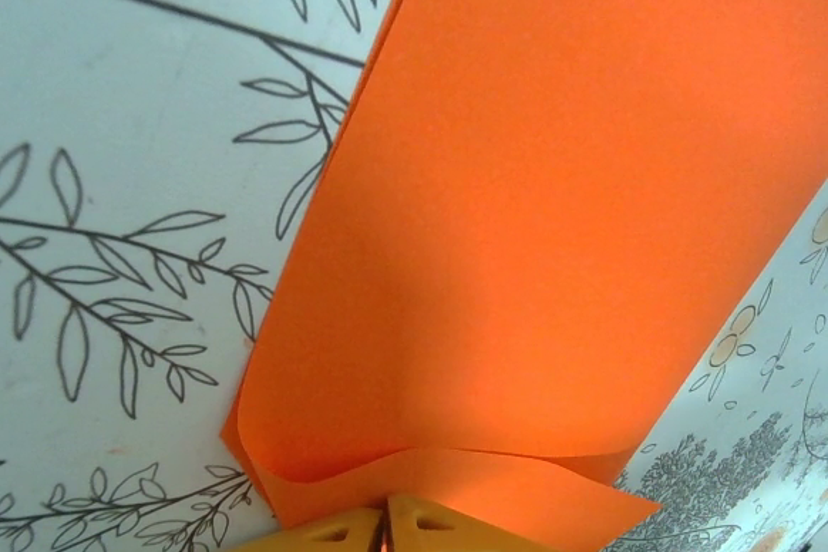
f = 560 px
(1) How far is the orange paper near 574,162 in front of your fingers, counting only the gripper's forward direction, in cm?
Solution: 0.8
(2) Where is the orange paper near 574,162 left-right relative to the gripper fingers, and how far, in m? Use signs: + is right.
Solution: 0.026
